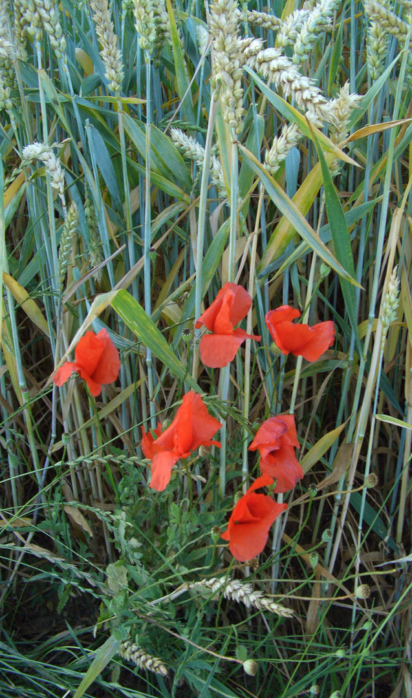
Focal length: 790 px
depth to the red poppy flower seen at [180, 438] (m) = 0.546
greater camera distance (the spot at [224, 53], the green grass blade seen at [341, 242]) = green grass blade seen at [341, 242]
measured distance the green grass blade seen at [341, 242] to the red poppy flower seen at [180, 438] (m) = 0.219
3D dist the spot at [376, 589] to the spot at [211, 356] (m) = 0.358
